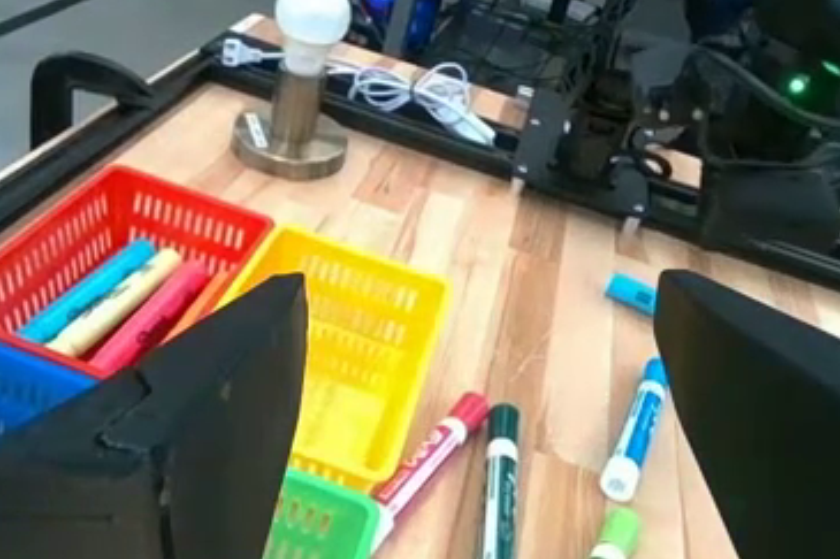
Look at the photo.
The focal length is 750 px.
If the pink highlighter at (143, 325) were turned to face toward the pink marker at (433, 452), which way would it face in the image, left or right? right
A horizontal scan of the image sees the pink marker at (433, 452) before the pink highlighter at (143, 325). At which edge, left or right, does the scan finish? left
